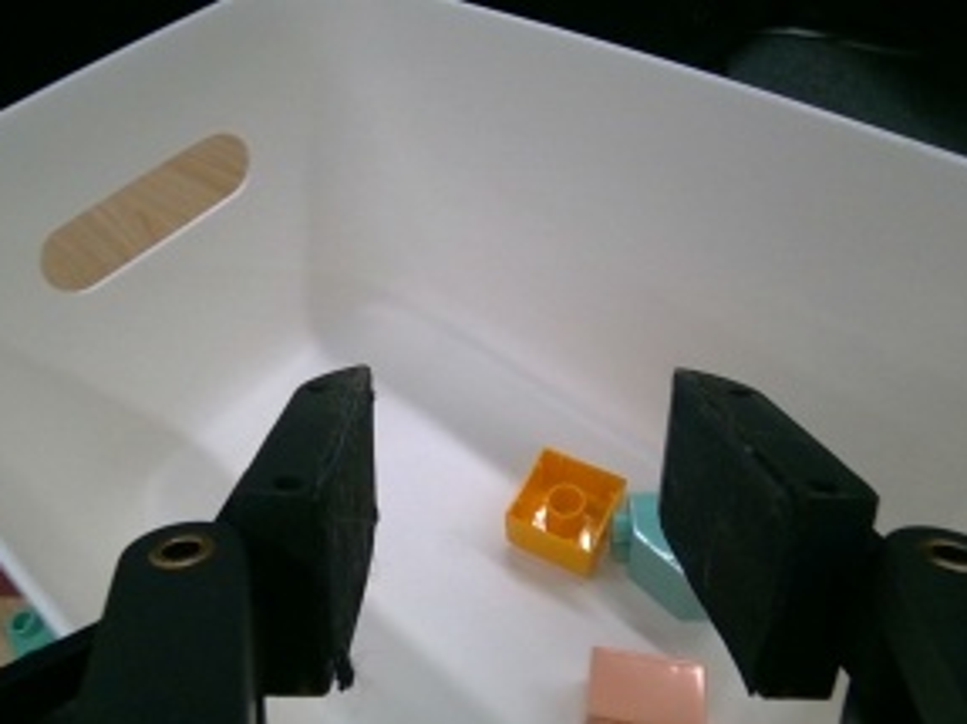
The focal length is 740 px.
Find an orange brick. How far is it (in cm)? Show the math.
Location: (564, 506)
Edges: (543, 560), (586, 461)
Span in pixels = √((586 - 543)² + (560 - 461)²) = 108 px
Actual span ≈ 3.8 cm
Depth = focal length × actual span / span in pixels = 740 × 3.8 / 108 = 26.0 cm
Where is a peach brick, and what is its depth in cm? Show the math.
Location: (648, 705)
Edges: (588, 702), (705, 718)
Span in pixels = √((705 - 588)² + (718 - 702)²) = 118 px
Actual span ≈ 3.1 cm
Depth = focal length × actual span / span in pixels = 740 × 3.1 / 118 = 19.4 cm
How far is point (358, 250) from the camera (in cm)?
31.8
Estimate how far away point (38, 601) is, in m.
0.11
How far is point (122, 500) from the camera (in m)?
0.28
